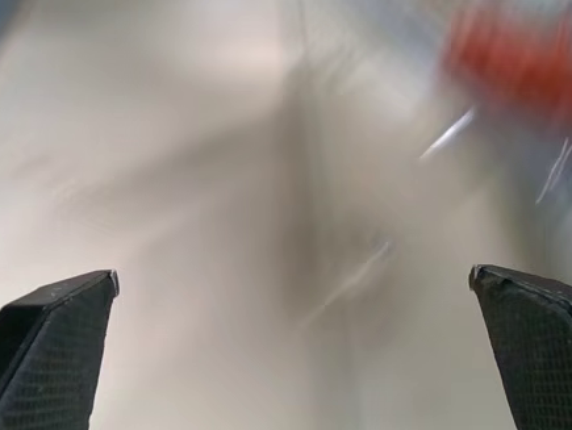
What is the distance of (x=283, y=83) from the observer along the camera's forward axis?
11.99 inches

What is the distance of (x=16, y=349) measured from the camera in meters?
0.065

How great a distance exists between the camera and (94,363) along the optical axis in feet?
0.293

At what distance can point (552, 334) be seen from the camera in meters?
0.076

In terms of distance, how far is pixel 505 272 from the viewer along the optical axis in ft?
0.316

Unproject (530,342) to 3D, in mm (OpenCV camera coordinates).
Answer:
(39, 20, 82)

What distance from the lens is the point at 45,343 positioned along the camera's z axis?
0.227 feet

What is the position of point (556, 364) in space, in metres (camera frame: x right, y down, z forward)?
(0.039, 0.022, 0.074)

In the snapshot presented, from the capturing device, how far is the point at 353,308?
0.707ft

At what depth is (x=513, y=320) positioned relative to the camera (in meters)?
0.088

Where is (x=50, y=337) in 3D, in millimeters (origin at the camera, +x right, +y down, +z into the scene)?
(-33, 17, 71)

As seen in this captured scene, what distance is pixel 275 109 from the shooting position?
28.7 centimetres
